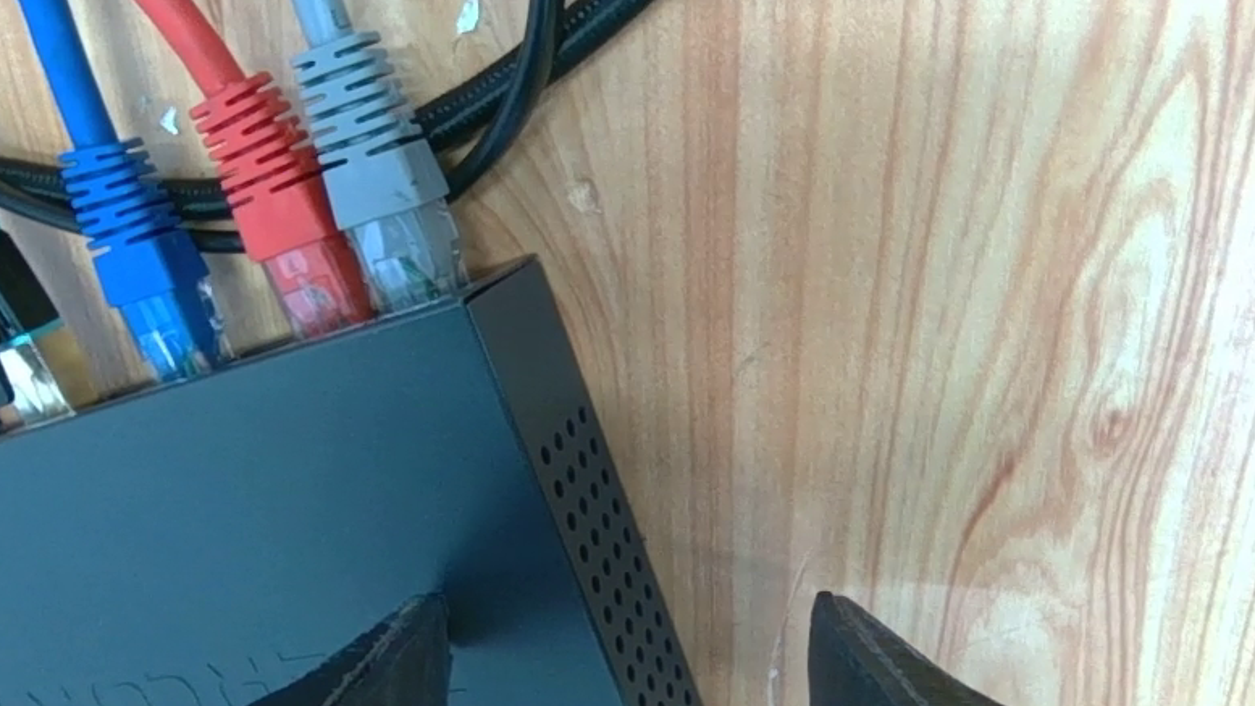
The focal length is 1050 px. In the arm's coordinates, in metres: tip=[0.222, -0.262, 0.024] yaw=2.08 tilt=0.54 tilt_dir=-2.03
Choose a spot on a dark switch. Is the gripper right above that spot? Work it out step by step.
Dark switch: pixel (144, 579)
Where the gripper would land: (628, 624)
Gap right in the picture ~ -0.078 m
Gap up in the picture ~ -0.002 m
Picture right, in the arm's axes = (cos(yaw), sin(yaw)) = (cos(2.08), sin(2.08)) = (-0.487, 0.873)
Picture up, in the arm's axes = (-sin(yaw), cos(yaw)) = (-0.873, -0.487)
Move = gap right * picture right + gap up * picture up = -0.078 * (-0.487, 0.873) + (-0.002) * (-0.873, -0.487) = (0.040, -0.067) m
Target = tip + move = (0.222, -0.262) + (0.040, -0.067) = (0.262, -0.329) m
Distance to move = sqrt(0.040**2 + (-0.067)**2) = 0.078 m
Lined up (within 0.02 m)? 0.078 >= 0.02, so no
